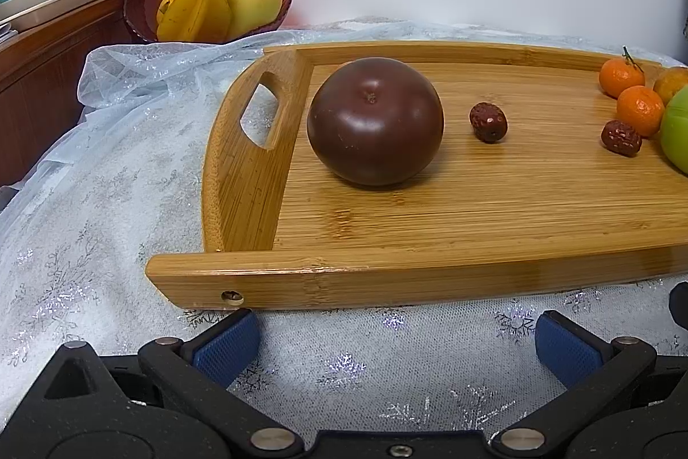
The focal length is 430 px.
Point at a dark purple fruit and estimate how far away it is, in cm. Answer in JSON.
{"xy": [375, 121], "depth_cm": 18.0}
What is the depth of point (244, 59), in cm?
35.9
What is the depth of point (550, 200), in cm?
20.2
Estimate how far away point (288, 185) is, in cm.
20.7
